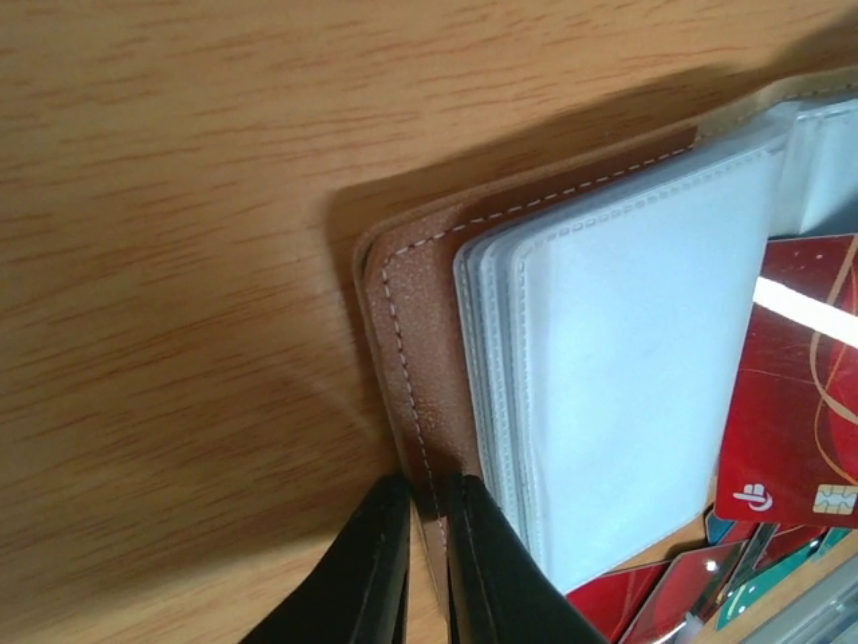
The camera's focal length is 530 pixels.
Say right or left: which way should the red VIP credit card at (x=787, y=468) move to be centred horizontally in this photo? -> Left
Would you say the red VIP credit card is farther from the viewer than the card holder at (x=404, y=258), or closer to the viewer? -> Farther
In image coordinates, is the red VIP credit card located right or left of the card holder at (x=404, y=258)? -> Right
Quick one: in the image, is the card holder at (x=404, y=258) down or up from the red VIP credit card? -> Up
